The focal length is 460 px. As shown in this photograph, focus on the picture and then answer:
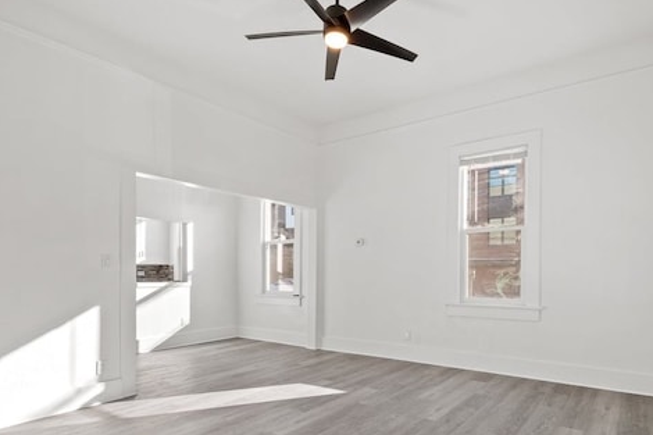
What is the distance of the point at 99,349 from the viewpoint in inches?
157

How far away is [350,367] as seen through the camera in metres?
5.04

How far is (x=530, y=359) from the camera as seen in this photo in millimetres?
4399

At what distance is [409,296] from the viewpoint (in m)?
5.43

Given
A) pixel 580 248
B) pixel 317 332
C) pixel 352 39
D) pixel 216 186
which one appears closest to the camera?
pixel 352 39

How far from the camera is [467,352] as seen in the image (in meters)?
4.85

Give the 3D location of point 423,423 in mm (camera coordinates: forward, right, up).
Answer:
(3215, 707, -1500)

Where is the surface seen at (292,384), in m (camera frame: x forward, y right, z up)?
(4.38, -0.32, -1.61)

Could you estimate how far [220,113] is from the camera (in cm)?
513

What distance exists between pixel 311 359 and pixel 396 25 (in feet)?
12.6

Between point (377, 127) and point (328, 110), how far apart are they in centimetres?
66

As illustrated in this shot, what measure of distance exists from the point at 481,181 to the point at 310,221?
2464 millimetres

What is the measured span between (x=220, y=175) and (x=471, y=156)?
2779 millimetres

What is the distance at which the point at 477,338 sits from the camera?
15.7 ft

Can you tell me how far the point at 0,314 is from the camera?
344 cm

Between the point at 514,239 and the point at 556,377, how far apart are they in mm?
1427

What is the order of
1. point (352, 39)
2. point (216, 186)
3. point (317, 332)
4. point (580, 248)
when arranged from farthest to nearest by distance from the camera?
point (317, 332), point (216, 186), point (580, 248), point (352, 39)

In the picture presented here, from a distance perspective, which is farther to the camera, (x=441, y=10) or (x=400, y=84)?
(x=400, y=84)

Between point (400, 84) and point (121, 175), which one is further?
point (400, 84)

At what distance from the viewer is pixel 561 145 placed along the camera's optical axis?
437 cm

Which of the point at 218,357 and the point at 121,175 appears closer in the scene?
the point at 121,175

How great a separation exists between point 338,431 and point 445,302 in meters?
2.42

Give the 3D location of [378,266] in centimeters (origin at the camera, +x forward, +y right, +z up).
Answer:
(574, 67, -62)
